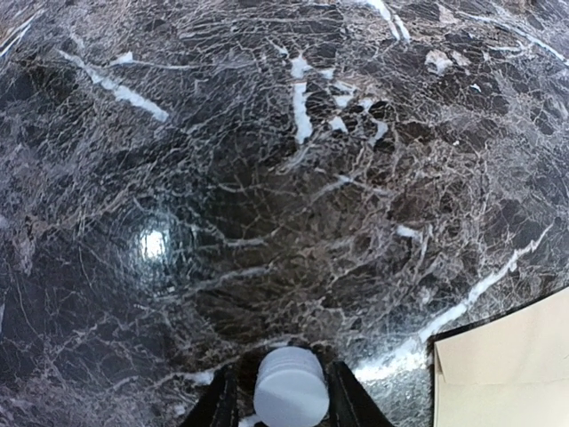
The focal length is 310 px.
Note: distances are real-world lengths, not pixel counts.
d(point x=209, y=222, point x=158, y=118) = 4.7 centimetres.
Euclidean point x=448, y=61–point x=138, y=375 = 19.3 centimetres.
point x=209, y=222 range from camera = 10.8 centimetres.
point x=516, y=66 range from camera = 11.8 centimetres.
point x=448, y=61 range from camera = 11.6 centimetres.
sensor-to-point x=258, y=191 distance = 10.9 centimetres.
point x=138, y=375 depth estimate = 10.1 centimetres.
